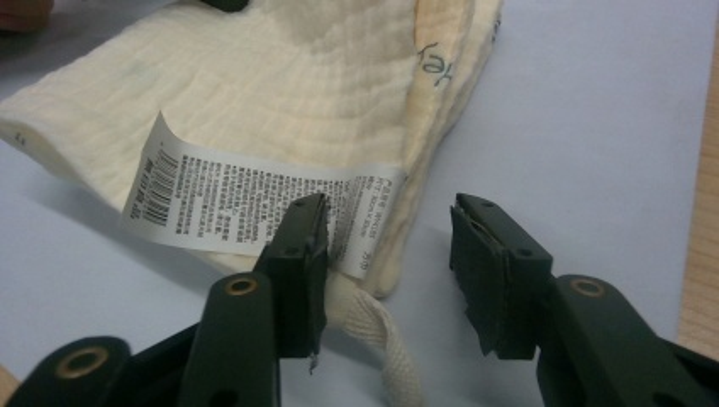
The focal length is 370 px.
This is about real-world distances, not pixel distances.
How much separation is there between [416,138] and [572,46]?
86 millimetres

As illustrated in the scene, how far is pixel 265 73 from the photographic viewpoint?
6.36 inches

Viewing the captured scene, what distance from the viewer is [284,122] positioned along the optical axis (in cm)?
14.7

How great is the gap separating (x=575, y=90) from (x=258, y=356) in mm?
146

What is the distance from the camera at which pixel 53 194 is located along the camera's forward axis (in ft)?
0.49

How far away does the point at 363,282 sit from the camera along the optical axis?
9.4cm

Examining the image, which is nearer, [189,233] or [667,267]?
[667,267]

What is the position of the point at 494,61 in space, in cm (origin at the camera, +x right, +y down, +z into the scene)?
(5.7, -5.9, 15.3)

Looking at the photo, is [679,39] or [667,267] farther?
[679,39]

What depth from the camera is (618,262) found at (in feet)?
0.35

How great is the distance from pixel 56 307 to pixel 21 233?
3.9 cm

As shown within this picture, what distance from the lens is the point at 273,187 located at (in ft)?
0.39

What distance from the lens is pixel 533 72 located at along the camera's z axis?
0.483 ft

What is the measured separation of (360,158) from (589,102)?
89 mm

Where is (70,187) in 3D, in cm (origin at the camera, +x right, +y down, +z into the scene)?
(-12.1, -0.7, 15.3)

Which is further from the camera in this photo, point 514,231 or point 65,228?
point 65,228

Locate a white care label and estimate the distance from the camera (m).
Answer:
(255,199), 0.127 m

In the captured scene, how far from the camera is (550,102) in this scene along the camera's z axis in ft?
0.46
